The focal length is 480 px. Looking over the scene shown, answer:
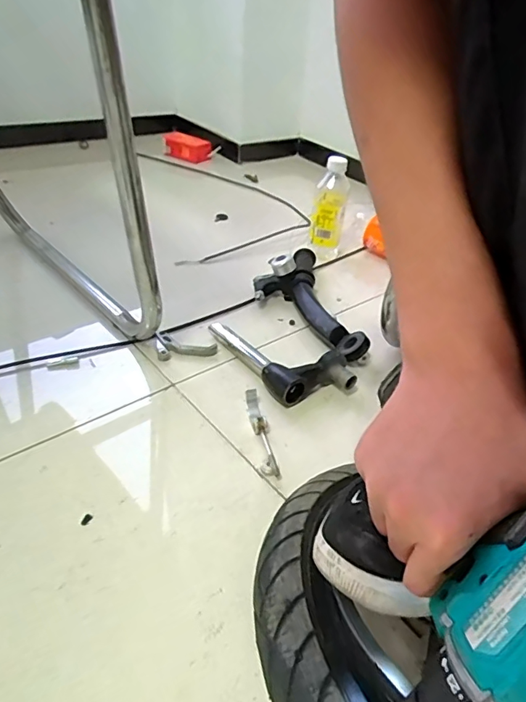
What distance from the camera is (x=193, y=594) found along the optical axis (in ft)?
1.239

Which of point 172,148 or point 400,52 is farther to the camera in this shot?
point 172,148

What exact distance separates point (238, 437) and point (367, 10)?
15.07 inches

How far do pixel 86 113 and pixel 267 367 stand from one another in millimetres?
1036

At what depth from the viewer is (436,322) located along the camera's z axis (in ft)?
0.740

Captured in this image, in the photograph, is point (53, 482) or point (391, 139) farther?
point (53, 482)

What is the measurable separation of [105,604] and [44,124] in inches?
47.86

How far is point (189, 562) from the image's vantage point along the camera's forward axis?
0.398 metres

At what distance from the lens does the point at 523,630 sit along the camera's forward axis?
0.164 metres

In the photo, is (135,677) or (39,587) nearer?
(135,677)

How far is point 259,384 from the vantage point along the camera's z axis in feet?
1.890

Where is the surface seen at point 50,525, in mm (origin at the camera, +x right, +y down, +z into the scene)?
(-184, 152, 419)

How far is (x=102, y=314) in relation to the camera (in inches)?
26.09

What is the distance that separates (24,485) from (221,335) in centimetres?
28.6

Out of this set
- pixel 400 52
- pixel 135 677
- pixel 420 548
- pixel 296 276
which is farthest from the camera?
pixel 296 276

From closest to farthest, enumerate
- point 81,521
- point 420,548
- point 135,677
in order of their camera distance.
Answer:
point 420,548 → point 135,677 → point 81,521

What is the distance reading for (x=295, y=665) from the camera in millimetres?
245

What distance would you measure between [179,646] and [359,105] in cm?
38.0

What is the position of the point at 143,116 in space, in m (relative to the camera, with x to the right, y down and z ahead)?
(-0.322, -0.637, 1.341)

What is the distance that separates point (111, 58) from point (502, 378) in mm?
420

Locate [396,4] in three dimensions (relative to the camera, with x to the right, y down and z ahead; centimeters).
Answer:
(6.7, -17.2, 24.0)

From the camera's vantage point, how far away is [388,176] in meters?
0.250

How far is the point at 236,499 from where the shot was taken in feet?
1.457
